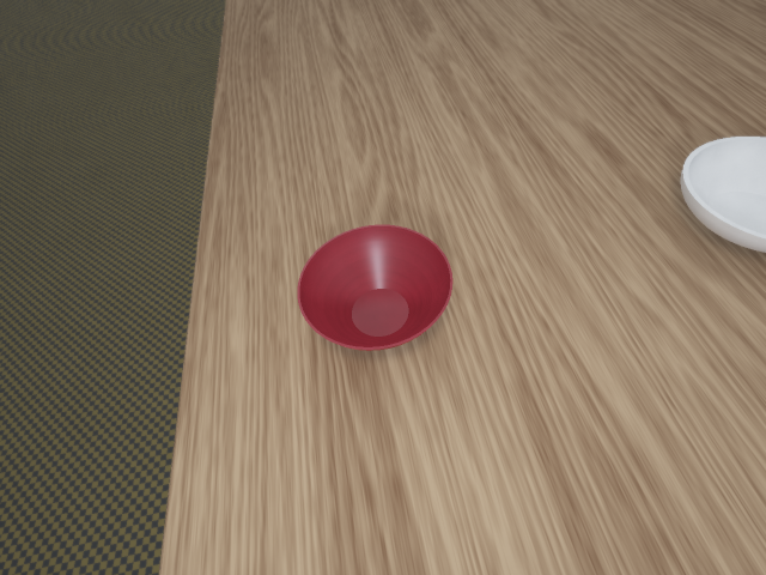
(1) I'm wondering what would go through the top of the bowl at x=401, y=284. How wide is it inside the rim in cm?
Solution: 9.6 centimeters
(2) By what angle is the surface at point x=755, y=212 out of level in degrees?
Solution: 0 deg
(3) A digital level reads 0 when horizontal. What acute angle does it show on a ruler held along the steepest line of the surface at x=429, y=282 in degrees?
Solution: 51 deg
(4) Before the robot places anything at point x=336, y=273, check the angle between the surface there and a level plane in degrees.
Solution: 51 deg
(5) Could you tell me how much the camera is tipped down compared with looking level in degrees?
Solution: 53 deg
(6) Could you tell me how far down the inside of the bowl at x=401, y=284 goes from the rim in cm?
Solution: 3.6 centimeters
